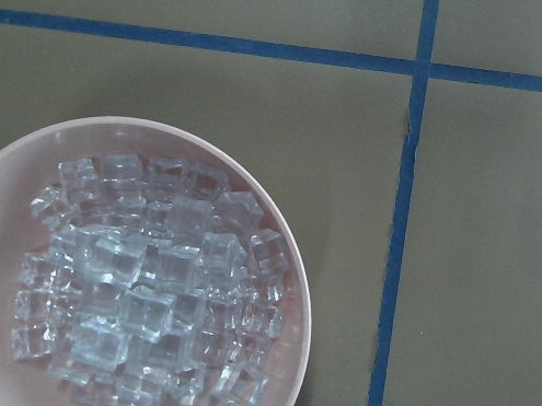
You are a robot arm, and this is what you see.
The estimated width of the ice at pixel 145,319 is 3.3 centimetres.
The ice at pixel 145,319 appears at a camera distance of 29.7 centimetres.
